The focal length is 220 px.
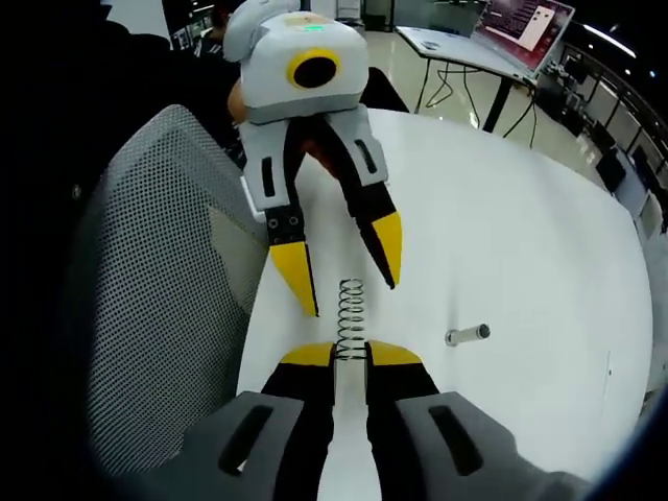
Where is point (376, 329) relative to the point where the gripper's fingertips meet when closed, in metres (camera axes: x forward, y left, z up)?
(0.066, -0.027, -0.012)

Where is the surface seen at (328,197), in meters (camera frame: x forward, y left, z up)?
(0.265, 0.017, 0.061)

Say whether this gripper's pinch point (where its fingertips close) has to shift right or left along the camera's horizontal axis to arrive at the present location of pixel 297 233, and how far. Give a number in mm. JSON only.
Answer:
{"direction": "left", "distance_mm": 30}

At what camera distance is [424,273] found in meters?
0.215

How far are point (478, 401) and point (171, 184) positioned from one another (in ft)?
1.134

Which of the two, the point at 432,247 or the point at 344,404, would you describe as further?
the point at 432,247

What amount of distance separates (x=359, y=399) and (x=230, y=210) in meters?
0.222

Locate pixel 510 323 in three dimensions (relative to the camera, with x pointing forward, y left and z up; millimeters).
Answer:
(181, -186, -82)

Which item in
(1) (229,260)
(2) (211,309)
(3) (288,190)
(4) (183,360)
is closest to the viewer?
(3) (288,190)

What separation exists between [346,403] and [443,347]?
0.103 metres

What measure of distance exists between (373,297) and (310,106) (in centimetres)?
16.9

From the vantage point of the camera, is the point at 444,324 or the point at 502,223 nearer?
the point at 444,324

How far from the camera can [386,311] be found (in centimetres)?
19.9

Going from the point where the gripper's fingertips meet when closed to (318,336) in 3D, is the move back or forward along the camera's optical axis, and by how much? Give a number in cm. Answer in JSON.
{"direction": "forward", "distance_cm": 6.5}

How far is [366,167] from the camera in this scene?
135mm

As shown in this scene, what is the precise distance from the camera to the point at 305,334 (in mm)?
192

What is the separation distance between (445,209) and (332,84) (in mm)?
207

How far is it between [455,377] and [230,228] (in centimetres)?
27.2

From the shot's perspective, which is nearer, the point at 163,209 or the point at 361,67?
the point at 361,67

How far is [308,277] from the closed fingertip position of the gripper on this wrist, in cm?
5.1

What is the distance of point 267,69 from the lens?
78 millimetres

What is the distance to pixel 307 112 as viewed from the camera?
0.398ft

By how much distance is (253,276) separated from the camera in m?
0.245

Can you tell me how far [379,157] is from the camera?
5.41 inches

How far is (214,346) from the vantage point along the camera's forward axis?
0.604 ft

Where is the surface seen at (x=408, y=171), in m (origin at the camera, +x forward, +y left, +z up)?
(0.282, -0.091, 0.105)

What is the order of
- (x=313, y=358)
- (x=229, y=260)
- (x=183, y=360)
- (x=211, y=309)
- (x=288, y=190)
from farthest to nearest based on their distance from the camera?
(x=229, y=260) → (x=211, y=309) → (x=183, y=360) → (x=288, y=190) → (x=313, y=358)
